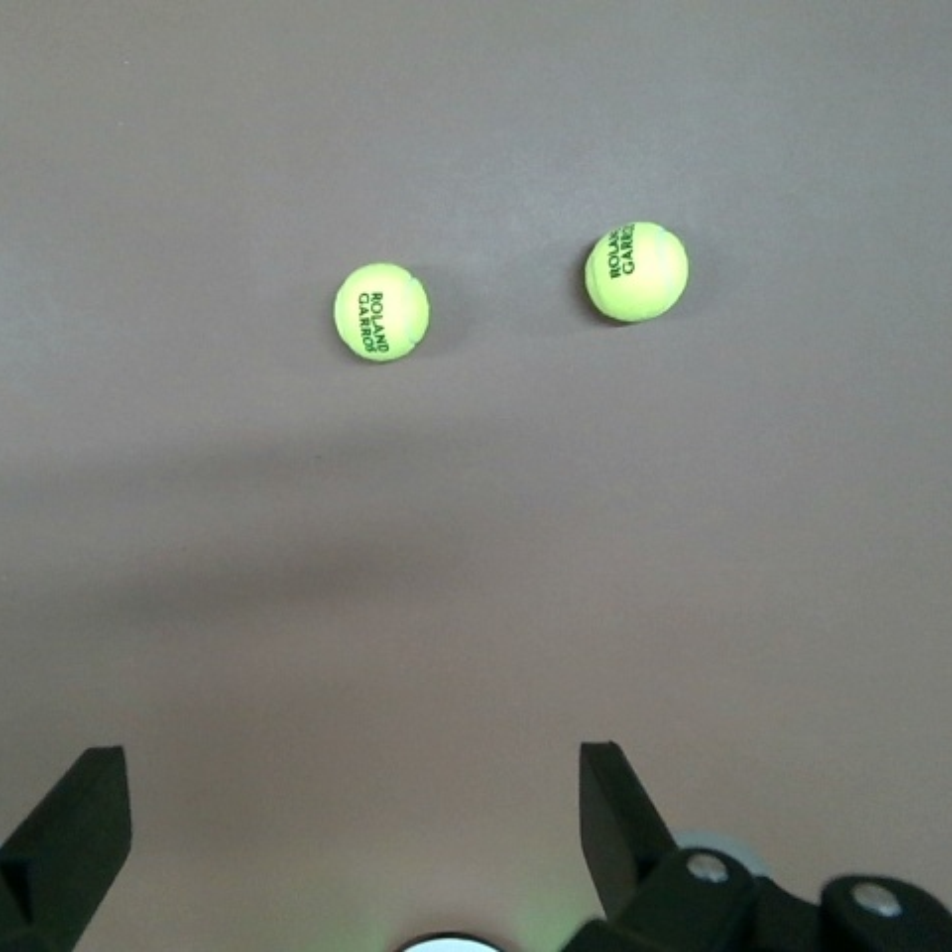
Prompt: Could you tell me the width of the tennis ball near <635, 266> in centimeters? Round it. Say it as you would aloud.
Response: Seven centimetres.

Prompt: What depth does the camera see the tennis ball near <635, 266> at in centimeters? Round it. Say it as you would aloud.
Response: Fifty-one centimetres.

